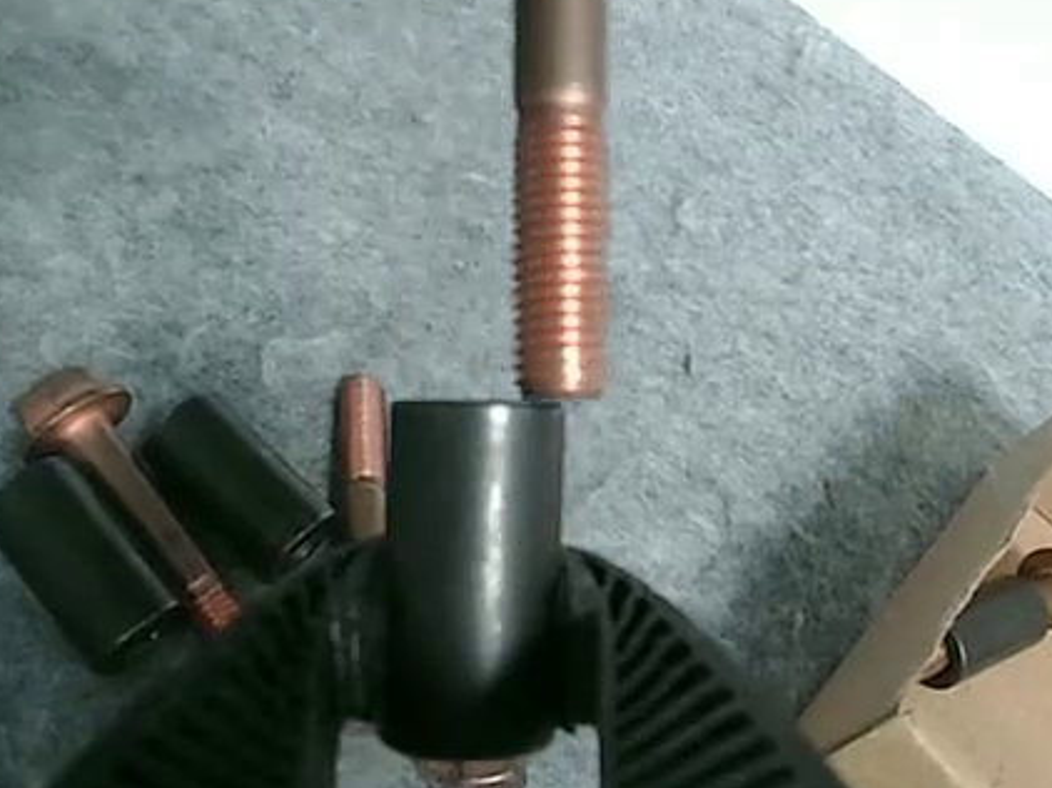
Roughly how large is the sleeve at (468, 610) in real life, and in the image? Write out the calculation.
True span ≈ 3.6 cm
Endpoints: (468, 400), (468, 759)
Span in pixels = 759 − 400 = 359 px
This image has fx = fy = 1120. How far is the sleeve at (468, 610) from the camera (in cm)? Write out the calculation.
Distance from the camera = focal length × true span ÷ span in pixels = 1120 × 3.6 ÷ 359 = 11.2 cm
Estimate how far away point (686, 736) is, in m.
0.093
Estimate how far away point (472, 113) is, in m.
0.309
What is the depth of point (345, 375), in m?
0.235
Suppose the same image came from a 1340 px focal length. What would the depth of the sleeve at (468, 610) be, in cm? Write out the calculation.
Distance from the camera = focal length × true span ÷ span in pixels = 1340 × 3.6 ÷ 359 = 13.4 cm
